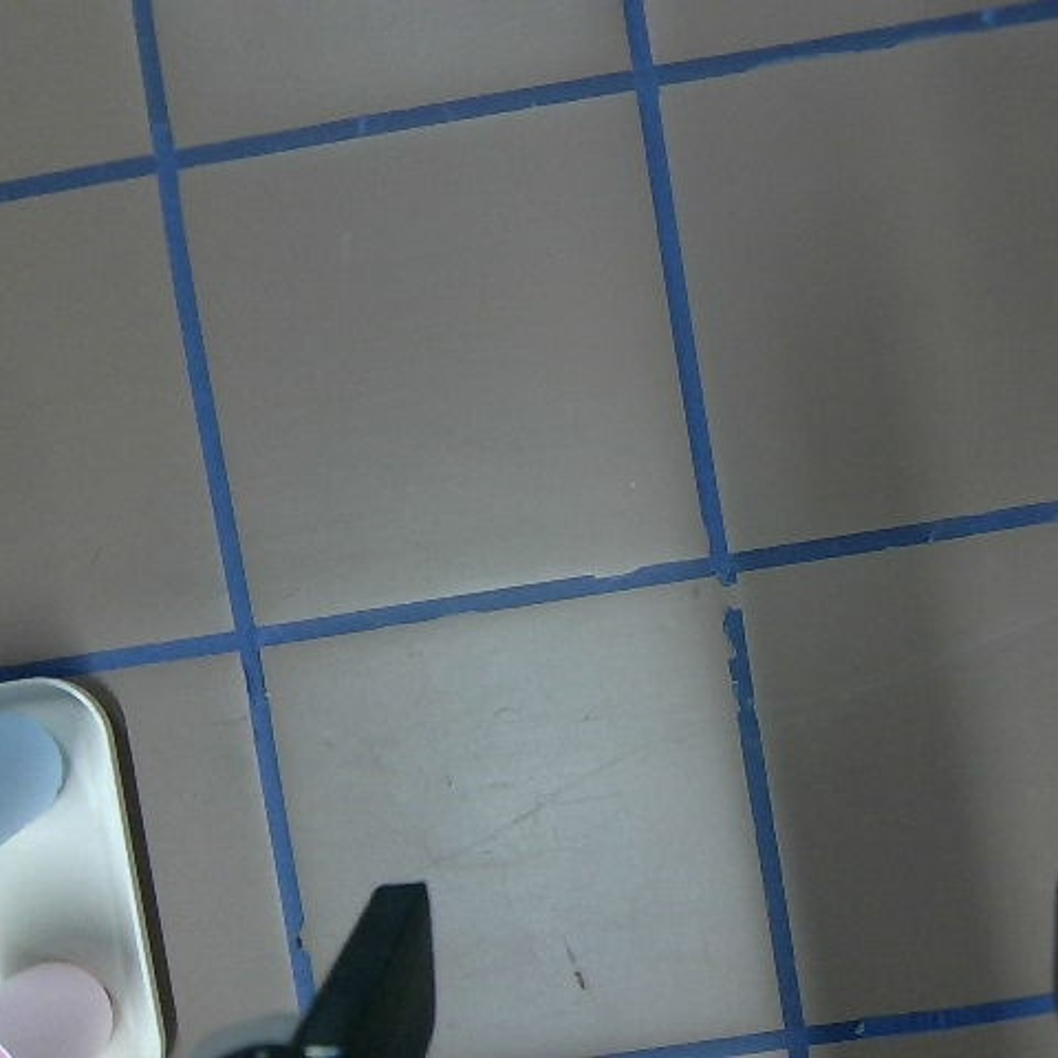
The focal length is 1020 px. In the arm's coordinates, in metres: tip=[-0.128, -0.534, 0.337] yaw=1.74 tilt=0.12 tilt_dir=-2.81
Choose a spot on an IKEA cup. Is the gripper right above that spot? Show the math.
IKEA cup: pixel (3, 759)
Where the gripper would land: (705, 656)
Gap right in the image ≈ -0.320 m
Gap up in the image ≈ -0.035 m
Image right, in the arm's axes = (cos(yaw), sin(yaw)) = (cos(1.74), sin(1.74)) = (-0.168, 0.986)
Image up, in the arm's axes = (-sin(yaw), cos(yaw)) = (-0.986, -0.168)
Move = gap right × image right + gap up × image up = -0.320 × (-0.168, 0.986) + (-0.035) × (-0.986, -0.168) = (0.088, -0.310) m
Target = tip + move = (-0.128, -0.534) + (0.088, -0.310) = (-0.040, -0.844) m
Length of the move = √(0.088² + (-0.310)²) = 0.322 m
Lined up (within 0.02 m)? 0.322 ≥ 0.02, so no
